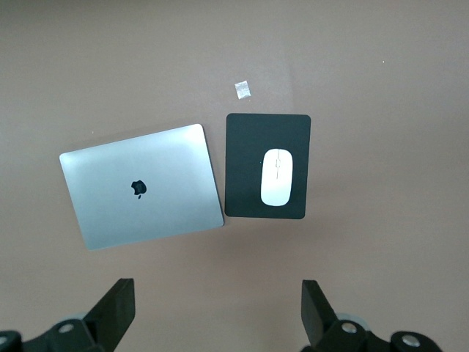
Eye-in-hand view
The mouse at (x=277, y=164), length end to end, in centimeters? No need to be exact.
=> 11 centimeters
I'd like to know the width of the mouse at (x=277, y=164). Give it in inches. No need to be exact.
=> 2 inches
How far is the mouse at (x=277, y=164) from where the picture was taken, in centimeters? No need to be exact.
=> 56 centimeters
